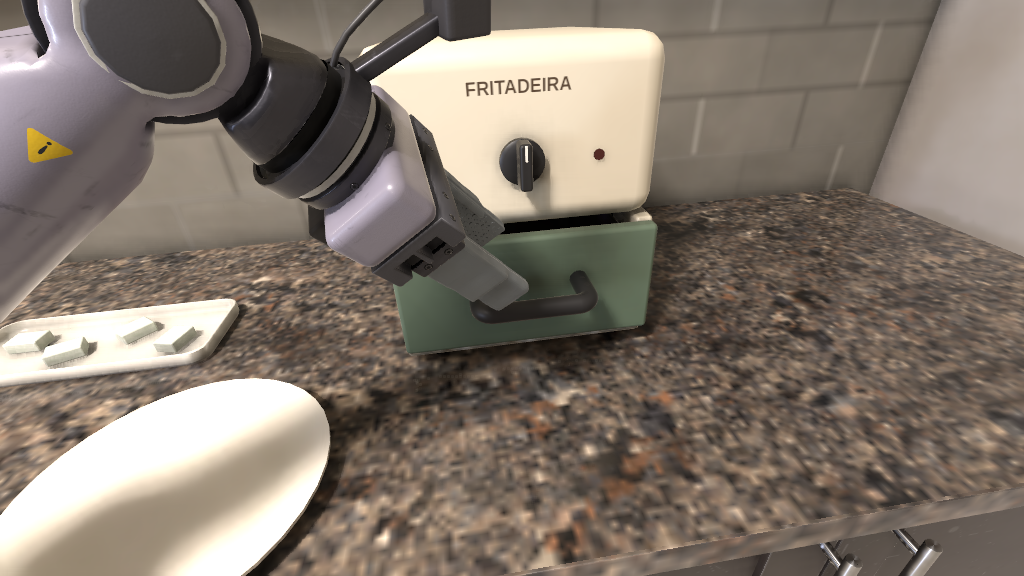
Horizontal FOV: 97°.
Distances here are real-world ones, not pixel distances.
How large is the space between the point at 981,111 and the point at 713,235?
1.497 ft

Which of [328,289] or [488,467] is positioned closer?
[488,467]

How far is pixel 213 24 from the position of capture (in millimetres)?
148

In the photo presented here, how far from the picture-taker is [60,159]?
0.150m

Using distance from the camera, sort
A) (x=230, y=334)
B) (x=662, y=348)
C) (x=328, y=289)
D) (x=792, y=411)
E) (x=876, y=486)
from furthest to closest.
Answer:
1. (x=328, y=289)
2. (x=230, y=334)
3. (x=662, y=348)
4. (x=792, y=411)
5. (x=876, y=486)

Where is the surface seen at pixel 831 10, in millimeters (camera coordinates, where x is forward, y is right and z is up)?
(740, 523, 454)

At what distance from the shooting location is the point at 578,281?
426 mm

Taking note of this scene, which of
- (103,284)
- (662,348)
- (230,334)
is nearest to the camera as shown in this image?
(662,348)

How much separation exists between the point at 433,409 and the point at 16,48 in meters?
0.364

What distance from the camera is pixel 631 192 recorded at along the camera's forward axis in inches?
16.82

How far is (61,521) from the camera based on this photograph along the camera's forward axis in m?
0.344

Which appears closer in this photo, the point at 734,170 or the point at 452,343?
the point at 452,343

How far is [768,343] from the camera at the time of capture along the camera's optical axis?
50.3 centimetres

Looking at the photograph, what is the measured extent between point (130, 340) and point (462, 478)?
18.29 inches

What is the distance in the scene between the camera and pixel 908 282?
0.598m

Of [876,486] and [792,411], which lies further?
[792,411]

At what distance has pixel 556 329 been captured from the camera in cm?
47.3

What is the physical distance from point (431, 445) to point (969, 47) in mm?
1013

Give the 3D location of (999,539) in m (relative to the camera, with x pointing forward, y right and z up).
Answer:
(0.500, 0.539, -0.278)

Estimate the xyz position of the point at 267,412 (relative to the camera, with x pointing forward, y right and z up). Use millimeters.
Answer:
(430, -233, -118)

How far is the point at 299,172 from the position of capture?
0.623 ft

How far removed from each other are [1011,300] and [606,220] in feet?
1.698

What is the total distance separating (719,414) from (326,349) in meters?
0.425
